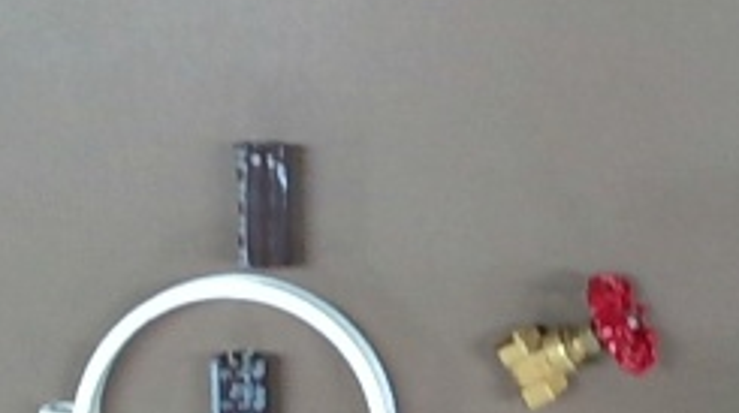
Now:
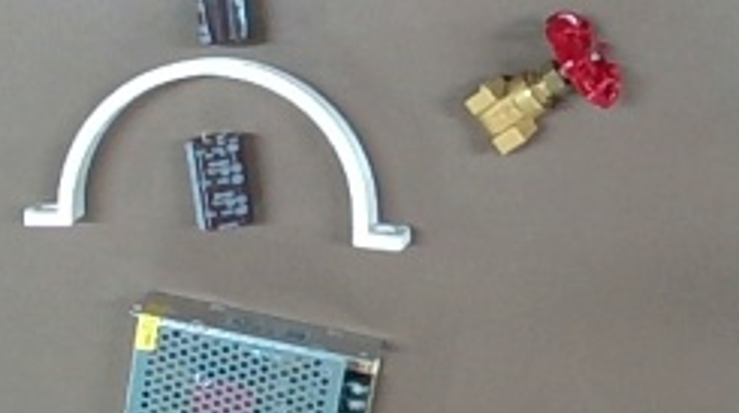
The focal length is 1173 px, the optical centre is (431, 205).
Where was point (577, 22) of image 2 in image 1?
[618, 286]
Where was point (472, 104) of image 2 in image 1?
[504, 354]
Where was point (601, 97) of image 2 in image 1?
[636, 366]
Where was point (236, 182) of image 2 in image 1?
[257, 407]
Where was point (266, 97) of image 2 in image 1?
[298, 325]
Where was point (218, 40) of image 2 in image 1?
[256, 263]
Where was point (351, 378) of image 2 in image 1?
out of view
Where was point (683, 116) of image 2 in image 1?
[716, 384]
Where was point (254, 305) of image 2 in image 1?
out of view
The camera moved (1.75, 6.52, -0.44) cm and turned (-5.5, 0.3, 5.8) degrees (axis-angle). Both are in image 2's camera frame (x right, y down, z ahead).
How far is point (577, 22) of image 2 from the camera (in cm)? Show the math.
In image 1: (618, 286)
Lens distortion: small
Corrected for the turn = (618, 286) rotated by (5.5, -0.3, -5.8) degrees = (613, 154)
Shift in y = 154 − 22 = 132 px
Pixels from centre = 154 − 205 = -51 px
Depth = (focal length × move down − pixels from centre × move ahead) / shift = (1173 × 6.52 − (-51) × (-0.44)) / 132 = (7647.96 − 22.44) / 132 = 7625.52 / 132 = 57.8 cm
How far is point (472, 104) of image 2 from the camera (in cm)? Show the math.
In image 1: (504, 354)
Lens distortion: small
Corrected for the turn = (504, 354) rotated by (5.5, -0.3, -5.8) degrees = (506, 233)
Shift in y = 233 − 104 = 129 px
Pixels from centre = 233 − 205 = 28 px
Depth = (focal length × move down − pixels from centre × move ahead) / shift = (1173 × 6.52 − 28 × (-0.44)) / 129 = (7647.96 − (-12.32)) / 129 = 7660.28 / 129 = 59.4 cm
